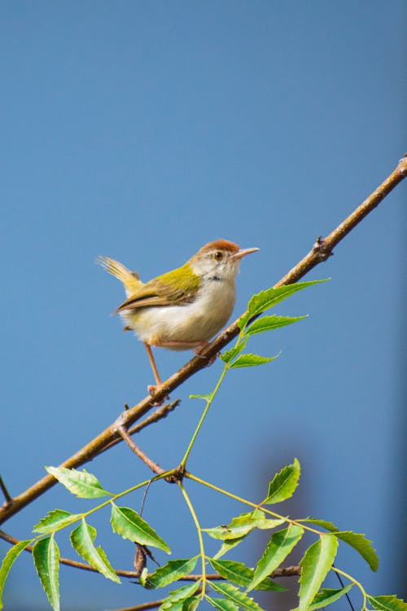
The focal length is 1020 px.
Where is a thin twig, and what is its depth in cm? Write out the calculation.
Position in the image: (147, 421)
Endpoints: (98, 454), (180, 400)
Span in the image = √((180 − 98)² + (454 − 400)²) = 98 px
Actual span ≈ 4.7 cm
Distance from the camera = focal length × actual span ÷ span in the image = 1020 × 4.7 ÷ 98 = 48.9 cm
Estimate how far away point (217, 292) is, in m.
0.671
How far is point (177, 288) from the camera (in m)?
0.687
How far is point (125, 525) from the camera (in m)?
0.392
